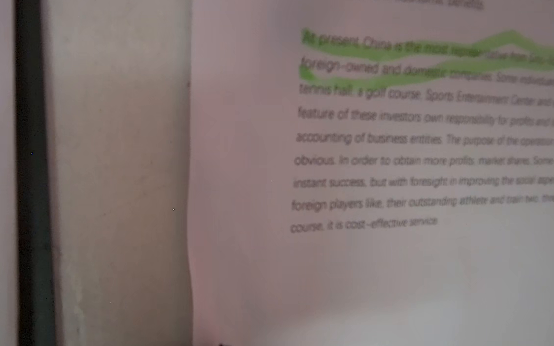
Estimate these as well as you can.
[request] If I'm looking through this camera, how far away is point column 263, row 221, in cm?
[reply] ~9.7 cm
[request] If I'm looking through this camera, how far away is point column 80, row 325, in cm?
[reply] ~8.1 cm
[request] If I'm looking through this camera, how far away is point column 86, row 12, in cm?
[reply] ~7.0 cm
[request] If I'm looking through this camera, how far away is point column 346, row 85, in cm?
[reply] ~10.2 cm
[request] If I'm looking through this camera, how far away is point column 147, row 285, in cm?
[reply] ~8.7 cm
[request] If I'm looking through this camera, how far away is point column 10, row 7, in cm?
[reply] ~6.3 cm
